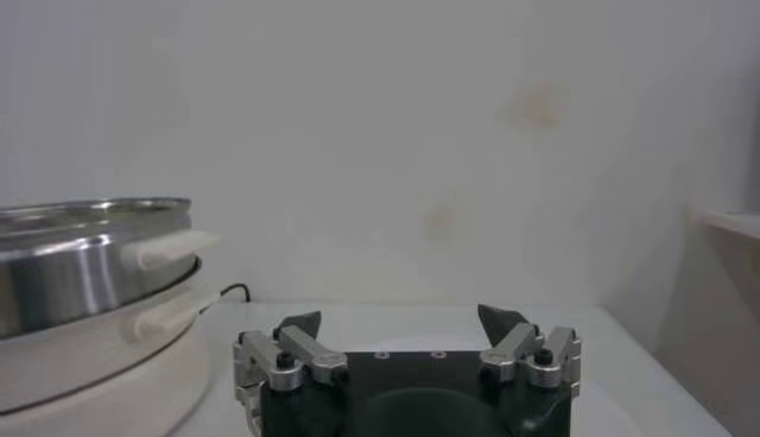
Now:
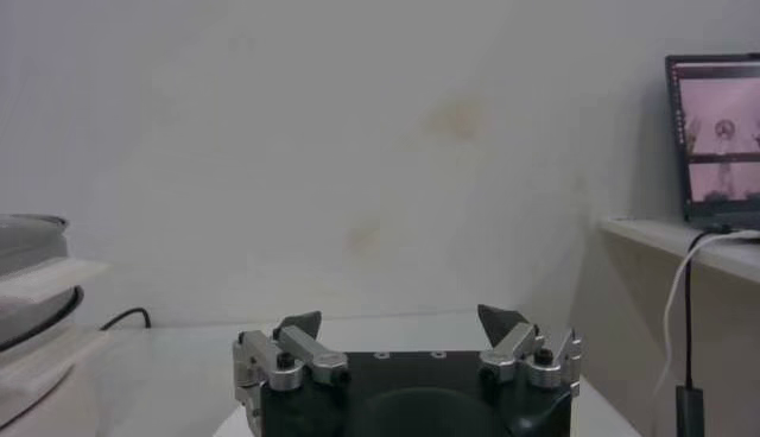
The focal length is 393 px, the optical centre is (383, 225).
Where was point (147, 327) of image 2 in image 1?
[247, 301]
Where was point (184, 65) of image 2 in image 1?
[282, 68]
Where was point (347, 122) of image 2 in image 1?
[427, 114]
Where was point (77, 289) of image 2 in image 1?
[197, 258]
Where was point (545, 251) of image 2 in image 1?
[636, 245]
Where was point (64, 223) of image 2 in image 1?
[189, 203]
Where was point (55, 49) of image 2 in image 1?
[183, 61]
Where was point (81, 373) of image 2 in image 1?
[198, 327]
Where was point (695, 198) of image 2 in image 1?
out of view
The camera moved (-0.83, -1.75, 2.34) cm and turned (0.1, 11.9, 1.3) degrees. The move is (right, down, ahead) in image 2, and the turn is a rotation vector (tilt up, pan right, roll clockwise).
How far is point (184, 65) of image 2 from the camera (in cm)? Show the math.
Match in image 1: (282, 68)
Lens distortion: small
With the camera's turn undone = (282, 68) rotated by (-0.1, -11.9, -1.3) degrees = (185, 60)
Parallax in y = 60 − 65 = -5 px, too small to triangulate
Depth by eye ≈ 54.6 cm
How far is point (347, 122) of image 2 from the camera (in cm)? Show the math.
Match in image 1: (427, 114)
Lens distortion: small
With the camera's turn undone = (427, 114) rotated by (-0.1, -11.9, -1.3) degrees = (343, 115)
Parallax in y = 115 − 122 = -7 px, too small to triangulate
Depth by eye ≈ 58.8 cm
